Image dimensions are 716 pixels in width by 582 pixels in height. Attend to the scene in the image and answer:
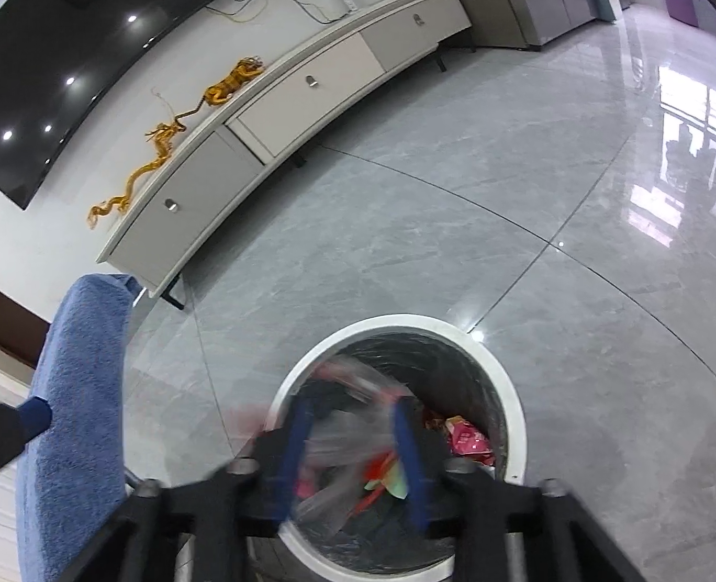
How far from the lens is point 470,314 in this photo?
0.550m

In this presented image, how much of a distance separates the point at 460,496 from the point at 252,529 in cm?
5.2

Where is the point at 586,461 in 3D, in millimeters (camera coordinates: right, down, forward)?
(331, 231, 323)

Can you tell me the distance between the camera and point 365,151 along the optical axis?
1.037 m

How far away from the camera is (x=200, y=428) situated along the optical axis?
743 millimetres

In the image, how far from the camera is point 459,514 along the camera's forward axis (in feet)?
0.194

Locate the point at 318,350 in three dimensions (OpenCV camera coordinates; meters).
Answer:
(-0.040, 0.061, 0.323)

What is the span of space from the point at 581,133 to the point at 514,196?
1.079ft

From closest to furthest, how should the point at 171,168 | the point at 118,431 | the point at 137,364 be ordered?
1. the point at 118,431
2. the point at 171,168
3. the point at 137,364

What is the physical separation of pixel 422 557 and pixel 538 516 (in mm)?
206

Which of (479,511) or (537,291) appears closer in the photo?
(479,511)

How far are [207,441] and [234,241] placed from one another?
0.742 meters

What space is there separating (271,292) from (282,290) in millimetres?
41

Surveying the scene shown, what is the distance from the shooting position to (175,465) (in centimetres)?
72.0

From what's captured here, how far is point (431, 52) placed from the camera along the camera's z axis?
1127 mm

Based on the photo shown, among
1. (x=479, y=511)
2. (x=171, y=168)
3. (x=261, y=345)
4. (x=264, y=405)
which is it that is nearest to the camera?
(x=479, y=511)

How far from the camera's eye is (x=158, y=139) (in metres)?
0.920

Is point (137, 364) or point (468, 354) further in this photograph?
point (137, 364)

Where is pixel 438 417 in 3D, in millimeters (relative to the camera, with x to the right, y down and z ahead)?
(106, 163, 387)

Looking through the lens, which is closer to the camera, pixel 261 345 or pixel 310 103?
pixel 261 345

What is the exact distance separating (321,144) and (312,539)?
131.6 cm

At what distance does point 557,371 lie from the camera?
41.8 cm

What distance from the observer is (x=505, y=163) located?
70.0 centimetres
